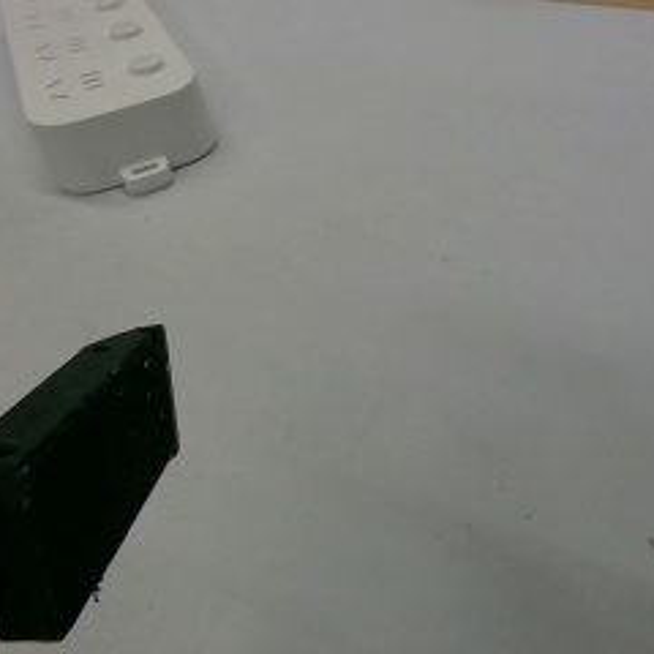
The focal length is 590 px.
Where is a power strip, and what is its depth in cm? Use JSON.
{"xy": [107, 77], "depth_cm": 24.1}
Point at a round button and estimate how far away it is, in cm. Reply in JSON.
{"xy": [145, 64], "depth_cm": 24.5}
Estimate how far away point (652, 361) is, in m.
0.168
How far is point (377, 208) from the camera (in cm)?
22.2
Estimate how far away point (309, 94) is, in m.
0.288
